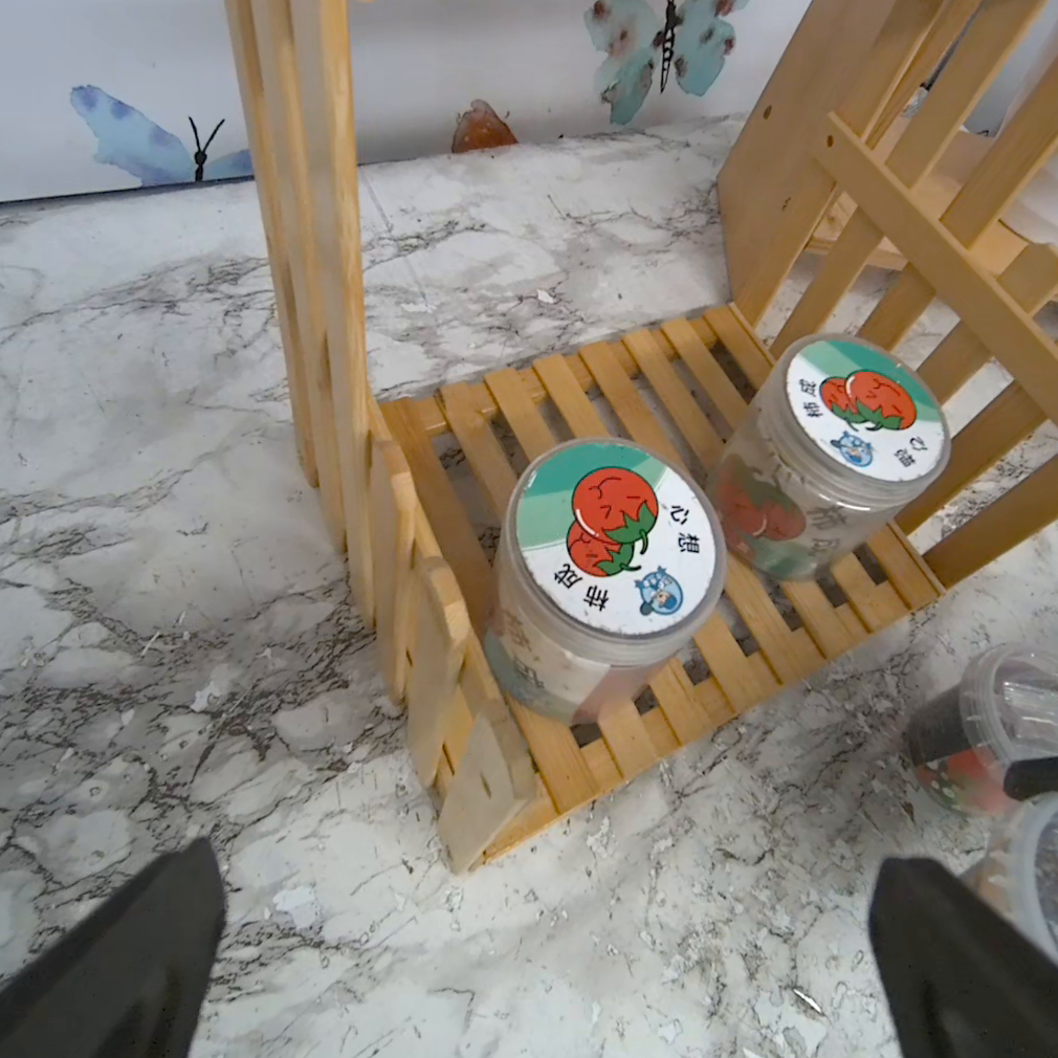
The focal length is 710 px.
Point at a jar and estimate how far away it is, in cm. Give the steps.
Pixel: (608, 570)
Edge pixels: (496, 565), (716, 601)
Span in the image = √((716 − 496)² + (601 − 565)²) = 223 px
Real span ≈ 7.8 cm
Distance = focal length × real span / span in the image = 710 × 7.8 / 223 = 24.8 cm
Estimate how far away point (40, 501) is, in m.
0.330
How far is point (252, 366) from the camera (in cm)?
39.1
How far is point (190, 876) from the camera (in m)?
0.093
